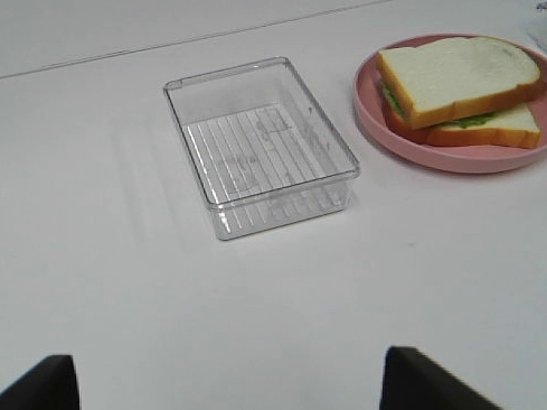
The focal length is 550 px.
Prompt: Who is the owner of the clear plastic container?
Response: The photo does not show who owns the clear plastic container, so I cannot tell.

Prompt: How long is a straight line from the fingertips to the plate @ (452,160)? Answer in a sentence.
Response: The Euclidean distance from the gripper fingertips to the plate @ (452,160) is 44.0 cm.

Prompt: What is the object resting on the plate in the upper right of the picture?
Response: A sandwich

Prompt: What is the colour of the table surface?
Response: White

